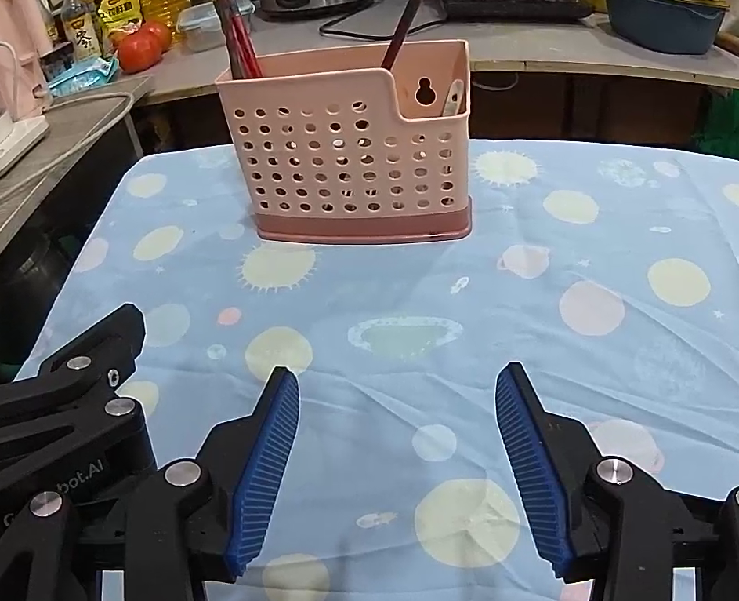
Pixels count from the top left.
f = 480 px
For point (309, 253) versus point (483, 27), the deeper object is point (483, 27).
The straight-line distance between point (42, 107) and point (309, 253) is 620 mm.
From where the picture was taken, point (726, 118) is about 716 mm away.
